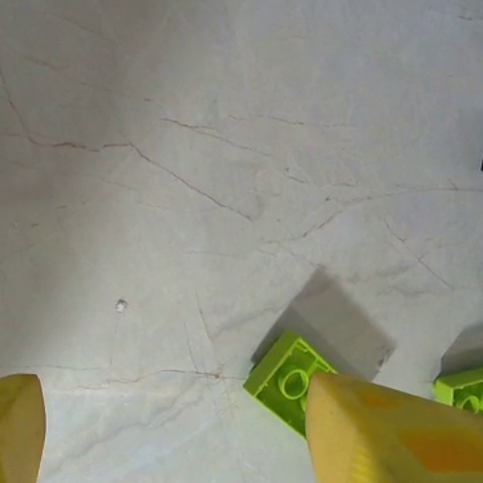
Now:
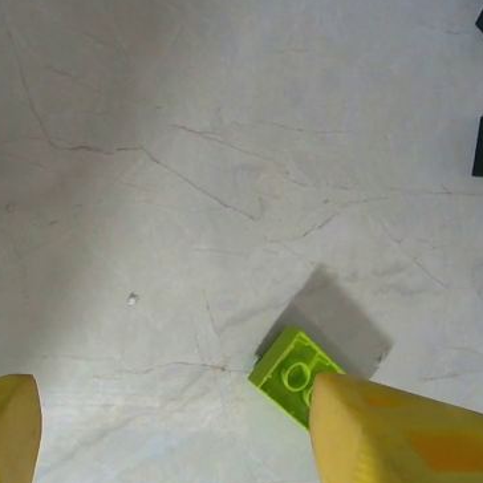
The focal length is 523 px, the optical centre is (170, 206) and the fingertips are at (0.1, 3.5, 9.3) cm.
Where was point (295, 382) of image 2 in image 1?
[292, 390]
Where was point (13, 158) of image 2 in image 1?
out of view
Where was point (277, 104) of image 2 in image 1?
[277, 95]
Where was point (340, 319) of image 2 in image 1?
[340, 322]
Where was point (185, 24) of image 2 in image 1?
[177, 9]
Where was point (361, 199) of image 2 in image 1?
[365, 197]
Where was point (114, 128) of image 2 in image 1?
[101, 122]
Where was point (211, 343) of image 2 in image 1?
[205, 349]
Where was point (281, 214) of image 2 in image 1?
[280, 213]
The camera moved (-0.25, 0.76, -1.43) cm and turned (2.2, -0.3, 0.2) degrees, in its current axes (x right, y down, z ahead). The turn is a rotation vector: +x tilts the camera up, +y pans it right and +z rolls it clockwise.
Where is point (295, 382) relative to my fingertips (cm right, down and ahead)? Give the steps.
Same point in image 1: (292, 390)
Lens distortion: small
Corrected for the turn = (292, 390) rotated by (-2.2, 0.3, -0.2) degrees = (297, 413)
Shift in y = 413 - 382 = 31 px
Pixels from centre = 413 - 206 = 207 px
Depth = (focal length * move down - pixels from centre * move ahead) / shift = (523 * 0.76 - 207 * (-1.43)) / 31 = (397.48 - (-296.01)) / 31 = 693.49 / 31 = 22.4 cm
Right of the camera = (x - centre x) * depth / focal length = (295 - 170) * 22.4 / 523 = 5.4 cm
Down from the camera = (y - centre y) * depth / focal length = (382 - 206) * 22.4 / 523 = 7.5 cm
From the fingertips = (right, down, depth) - fingertips = (5.4, 7.5, 22.4) - (0.1, 3.5, 9.3) = (5.3, 4.0, 13.1) cm
Between the fingers? no
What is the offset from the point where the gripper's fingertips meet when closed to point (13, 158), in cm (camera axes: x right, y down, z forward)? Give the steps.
Same point in image 1: out of view, so can't triangulate
Estimated depth ≈ 18.9 cm
Right of the camera = (x - centre x) * depth / focal length = (13 - 170) * 18.9 / 523 = -5.7 cm
Down from the camera = (y - centre y) * depth / focal length = (158 - 206) * 18.9 / 523 = -1.7 cm
From the fingertips = (right, down, depth) - fingertips = (-5.7, -1.7, 18.9) - (0.1, 3.5, 9.3) = (-5.8, -5.2, 9.6) cm
Between the fingers? no
